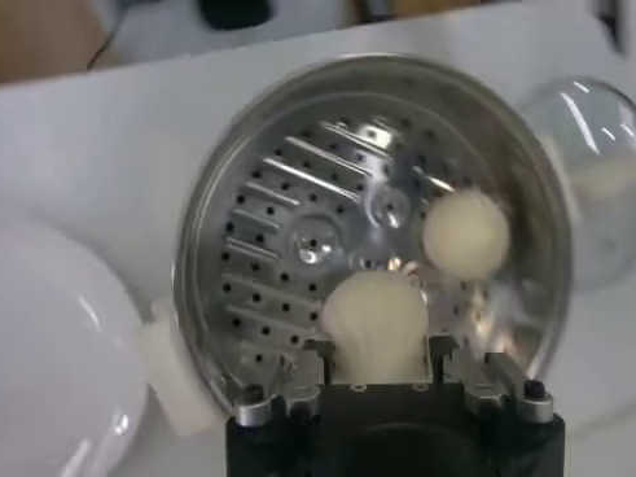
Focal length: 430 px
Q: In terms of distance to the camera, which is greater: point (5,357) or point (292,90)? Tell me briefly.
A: Checking point (5,357) against point (292,90), the farther from the camera turns out to be point (5,357).
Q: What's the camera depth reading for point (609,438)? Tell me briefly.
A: The depth of point (609,438) is 536 mm.
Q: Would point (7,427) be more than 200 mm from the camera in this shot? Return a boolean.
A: true
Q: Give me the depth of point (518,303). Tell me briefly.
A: The distance from the camera to point (518,303) is 361 mm.
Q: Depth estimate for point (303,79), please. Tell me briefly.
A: The distance from the camera to point (303,79) is 281 mm.
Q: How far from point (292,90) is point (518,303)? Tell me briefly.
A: The distance separating point (518,303) and point (292,90) is roughly 259 mm.
